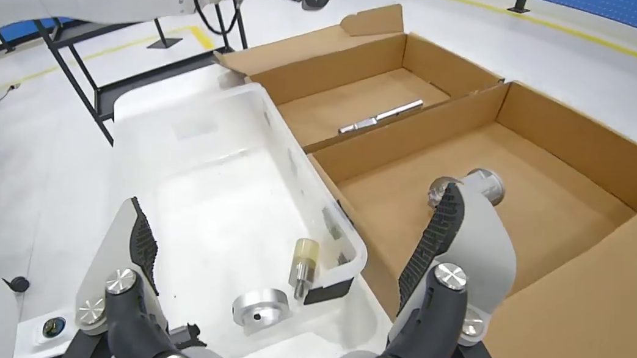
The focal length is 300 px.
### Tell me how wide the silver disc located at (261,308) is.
3.4cm

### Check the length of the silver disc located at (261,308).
5.1cm

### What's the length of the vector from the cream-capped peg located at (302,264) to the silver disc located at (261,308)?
5.5cm

